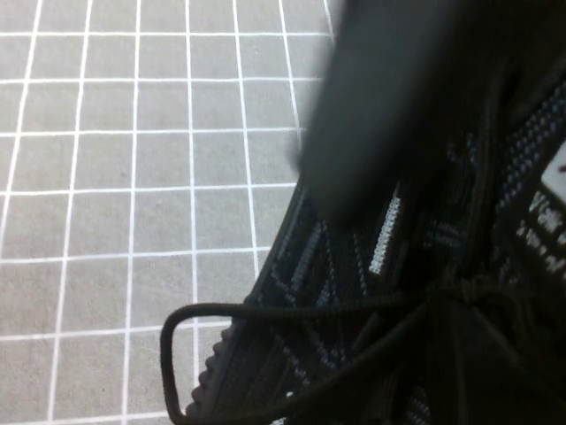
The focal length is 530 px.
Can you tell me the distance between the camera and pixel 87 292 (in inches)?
12.83

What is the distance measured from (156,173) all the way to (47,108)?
97 millimetres

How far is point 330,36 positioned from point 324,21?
18mm

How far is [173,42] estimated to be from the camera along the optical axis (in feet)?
1.399

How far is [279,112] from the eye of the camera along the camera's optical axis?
401 millimetres

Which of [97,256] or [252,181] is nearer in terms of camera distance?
[97,256]

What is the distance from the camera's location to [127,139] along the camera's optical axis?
38.0 cm

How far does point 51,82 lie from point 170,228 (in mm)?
152

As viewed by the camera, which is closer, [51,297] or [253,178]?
[51,297]

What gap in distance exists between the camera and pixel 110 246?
34.1cm

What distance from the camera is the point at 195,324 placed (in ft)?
1.056

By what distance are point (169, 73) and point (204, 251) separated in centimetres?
15.2

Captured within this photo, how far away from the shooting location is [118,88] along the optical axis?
40.1 centimetres

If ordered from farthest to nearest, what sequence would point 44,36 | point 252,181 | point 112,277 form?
point 44,36 → point 252,181 → point 112,277

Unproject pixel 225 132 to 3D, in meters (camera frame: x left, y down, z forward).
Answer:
(0.040, -0.067, 0.389)

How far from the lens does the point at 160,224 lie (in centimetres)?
35.1

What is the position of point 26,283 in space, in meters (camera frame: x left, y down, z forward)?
(0.153, 0.036, 0.326)

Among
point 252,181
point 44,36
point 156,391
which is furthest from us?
point 44,36

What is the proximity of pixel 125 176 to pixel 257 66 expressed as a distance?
0.452ft

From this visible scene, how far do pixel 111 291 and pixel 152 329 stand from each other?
0.035m

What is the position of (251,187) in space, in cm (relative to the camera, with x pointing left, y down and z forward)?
(2.0, -2.6, 36.9)

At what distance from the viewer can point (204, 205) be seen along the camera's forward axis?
1.180 feet

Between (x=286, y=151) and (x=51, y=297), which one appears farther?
(x=286, y=151)
